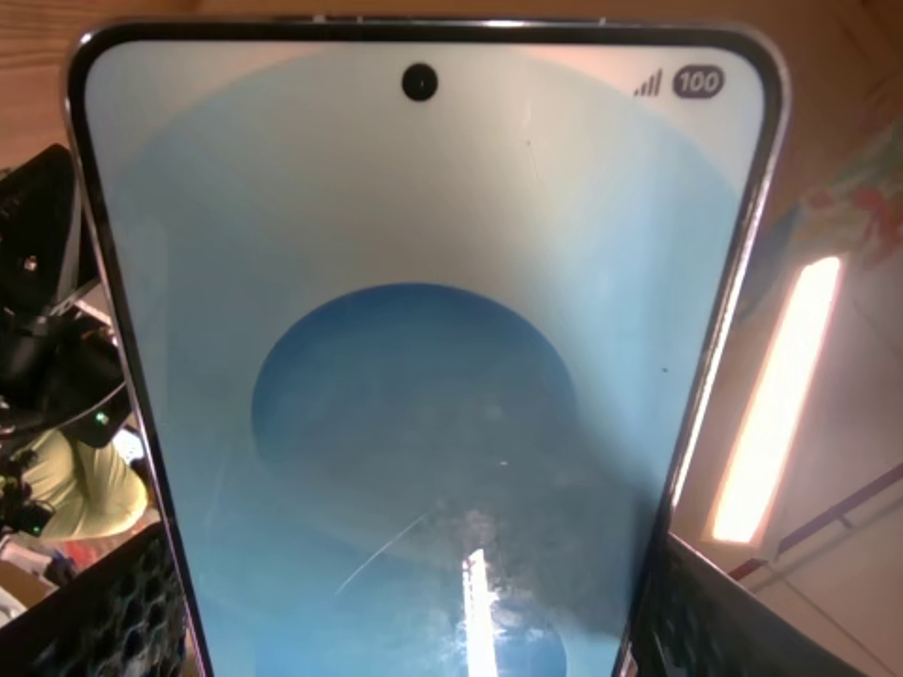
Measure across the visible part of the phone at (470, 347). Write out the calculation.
Actual size ≈ 7.2 cm
Opposite edges: (121, 347), (719, 347)
Size in the image = 719 - 121 = 598 px
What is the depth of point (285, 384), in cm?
7.6
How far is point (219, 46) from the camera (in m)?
0.060
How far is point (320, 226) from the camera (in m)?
0.067
